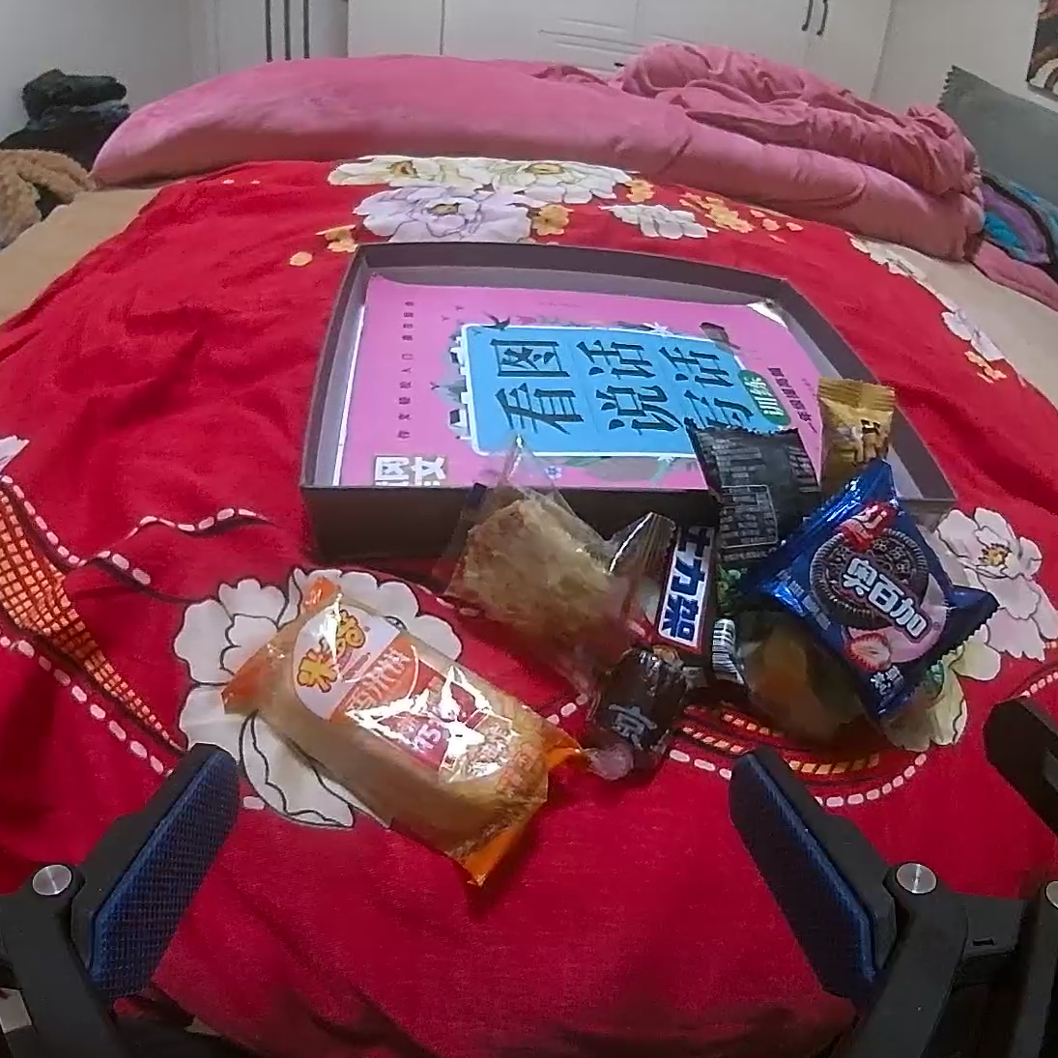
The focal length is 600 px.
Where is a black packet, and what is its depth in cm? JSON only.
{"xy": [753, 489], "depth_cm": 18.9}
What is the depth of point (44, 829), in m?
0.142
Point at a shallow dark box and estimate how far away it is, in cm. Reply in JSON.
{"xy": [329, 507], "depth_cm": 20.3}
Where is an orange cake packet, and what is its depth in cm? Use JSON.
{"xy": [405, 740], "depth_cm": 15.5}
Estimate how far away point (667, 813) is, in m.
0.172
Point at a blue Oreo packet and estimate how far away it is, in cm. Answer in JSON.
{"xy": [878, 594], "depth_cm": 16.3}
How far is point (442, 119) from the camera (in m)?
0.541
